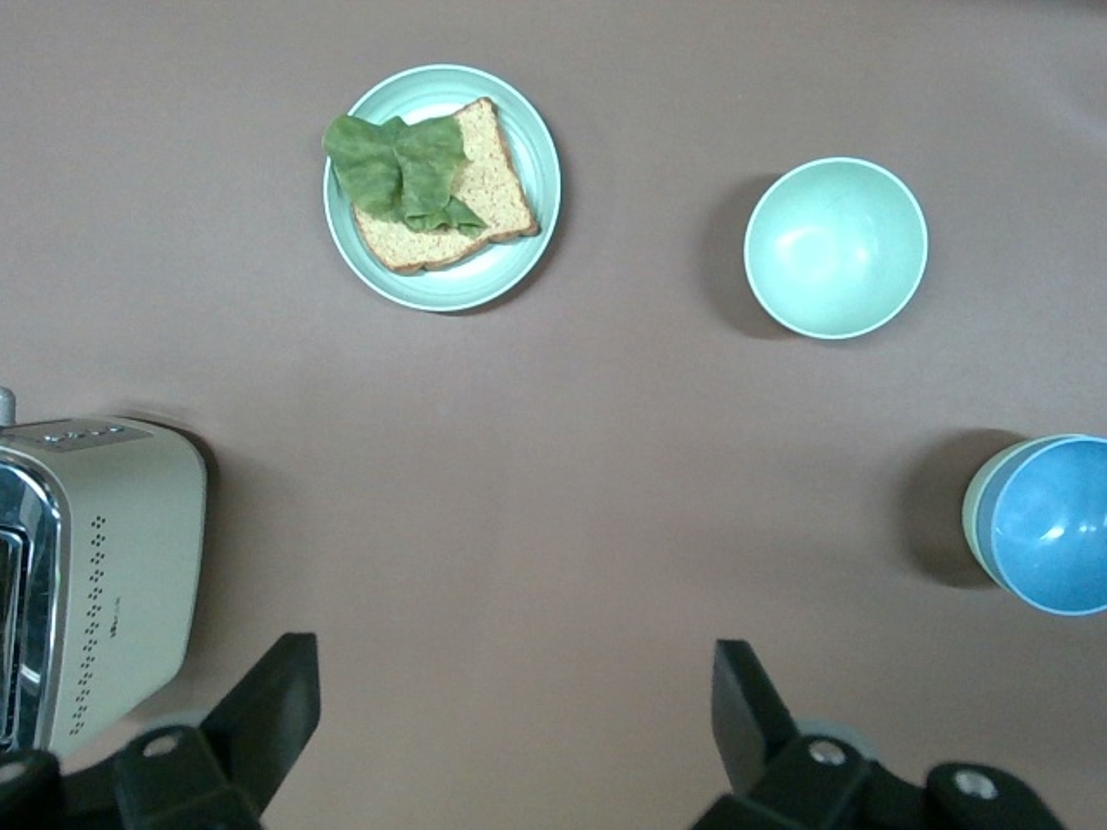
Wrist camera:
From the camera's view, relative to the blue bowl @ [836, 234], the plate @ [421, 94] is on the left.
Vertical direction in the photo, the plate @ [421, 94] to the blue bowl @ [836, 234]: down.
